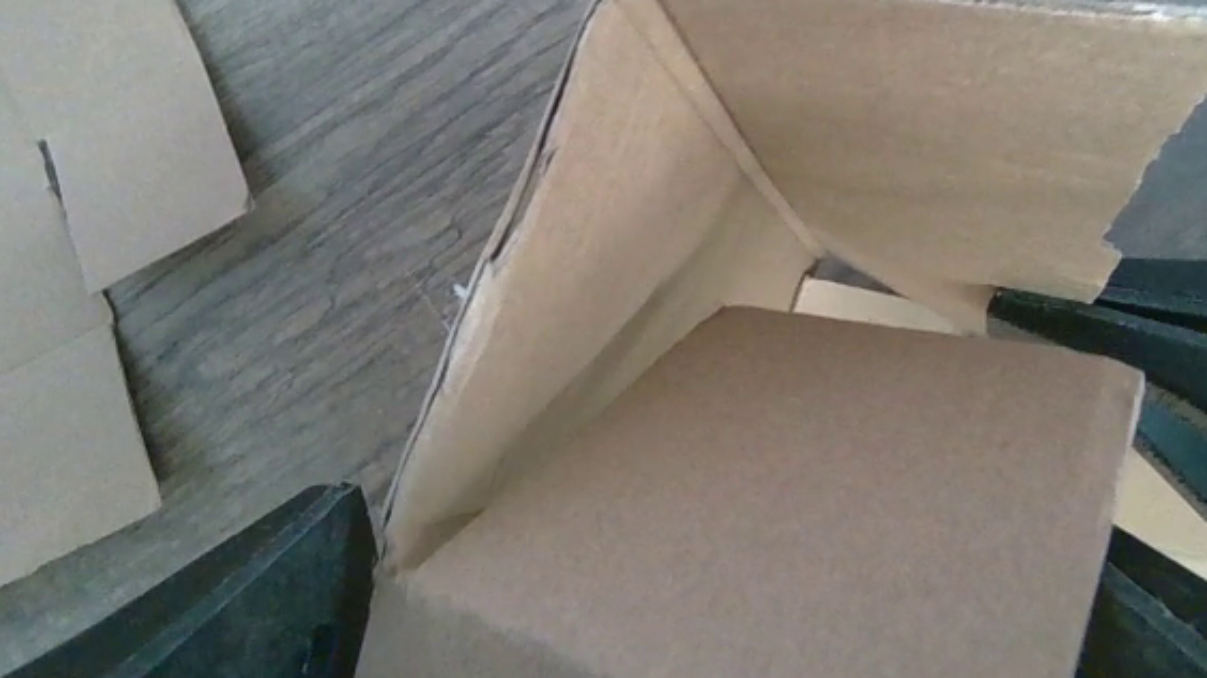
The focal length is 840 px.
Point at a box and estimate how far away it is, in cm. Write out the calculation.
Pixel: (690, 505)
Edges: (473, 281), (1122, 458)
Apparent size = sqrt((1122 - 473)**2 + (458 - 281)**2) = 673 px
True size ~ 6.9 cm
Depth = focal length * true size / apparent size = 840 * 6.9 / 673 = 8.6 cm
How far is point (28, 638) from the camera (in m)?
0.249
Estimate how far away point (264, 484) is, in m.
0.257
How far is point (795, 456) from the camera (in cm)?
9.1
